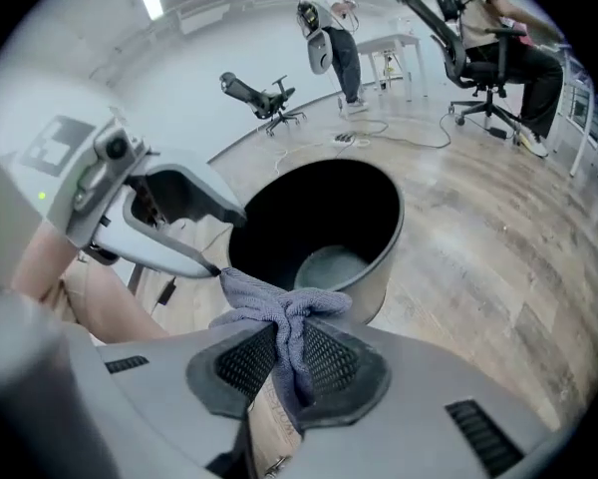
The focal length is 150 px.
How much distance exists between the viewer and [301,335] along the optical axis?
9.8 centimetres

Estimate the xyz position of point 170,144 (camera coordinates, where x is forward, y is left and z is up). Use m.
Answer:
(2.224, 2.637, 2.011)

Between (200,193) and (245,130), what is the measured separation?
3771 mm

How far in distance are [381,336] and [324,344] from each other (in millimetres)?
32

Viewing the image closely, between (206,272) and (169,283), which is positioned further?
(169,283)

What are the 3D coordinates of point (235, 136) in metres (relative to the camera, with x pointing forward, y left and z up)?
(2.798, 1.371, 2.293)

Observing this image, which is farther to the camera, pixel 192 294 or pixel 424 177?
pixel 192 294

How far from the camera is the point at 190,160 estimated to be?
0.113 metres

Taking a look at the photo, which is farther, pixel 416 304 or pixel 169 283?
pixel 169 283

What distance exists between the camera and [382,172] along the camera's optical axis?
0.548 ft

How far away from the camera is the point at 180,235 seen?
0.982m

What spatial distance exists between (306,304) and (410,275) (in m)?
0.327

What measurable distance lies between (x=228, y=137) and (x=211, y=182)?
3.719 m

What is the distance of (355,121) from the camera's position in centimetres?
110.1

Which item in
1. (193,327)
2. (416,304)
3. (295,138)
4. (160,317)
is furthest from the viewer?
(295,138)

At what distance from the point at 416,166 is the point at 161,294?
1.290m

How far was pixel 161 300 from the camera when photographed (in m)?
0.550

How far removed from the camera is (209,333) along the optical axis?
0.215 feet

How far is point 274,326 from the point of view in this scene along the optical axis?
0.095 meters

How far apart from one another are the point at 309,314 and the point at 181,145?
12.828 ft

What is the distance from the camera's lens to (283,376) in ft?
0.319

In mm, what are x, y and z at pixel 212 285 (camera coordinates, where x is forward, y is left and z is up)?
(522, 334, -181)

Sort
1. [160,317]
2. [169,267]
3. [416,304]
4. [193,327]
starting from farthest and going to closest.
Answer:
[160,317] > [193,327] > [416,304] > [169,267]
